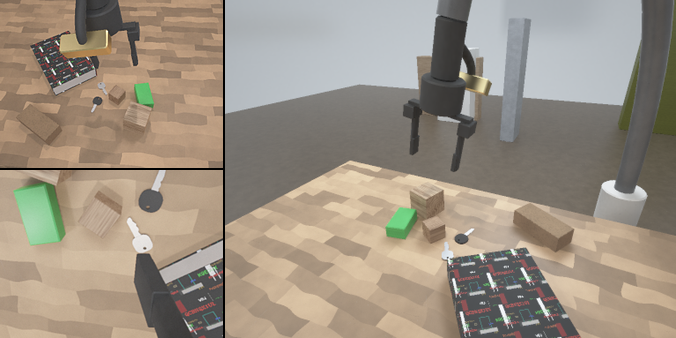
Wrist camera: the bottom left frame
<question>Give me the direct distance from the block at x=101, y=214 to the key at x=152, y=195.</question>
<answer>Measured in 3D, the distance from the block at x=101, y=214 to the key at x=152, y=195 is 5.9 centimeters.</answer>
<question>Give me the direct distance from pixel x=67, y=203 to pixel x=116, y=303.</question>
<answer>Measured in 3D, the distance from pixel x=67, y=203 to pixel x=116, y=303 is 14.3 centimeters.</answer>
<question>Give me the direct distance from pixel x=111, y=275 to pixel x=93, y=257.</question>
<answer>Measured in 3D, the distance from pixel x=111, y=275 to pixel x=93, y=257 is 3.2 centimeters.</answer>
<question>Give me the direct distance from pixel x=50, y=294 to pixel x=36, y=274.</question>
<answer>Measured in 3D, the distance from pixel x=50, y=294 to pixel x=36, y=274 is 3.4 centimeters.</answer>
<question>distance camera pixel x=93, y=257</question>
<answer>Measured from the camera, pixel x=93, y=257 is 29.2 centimeters away.</answer>
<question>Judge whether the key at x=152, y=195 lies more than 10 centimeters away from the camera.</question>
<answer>yes</answer>
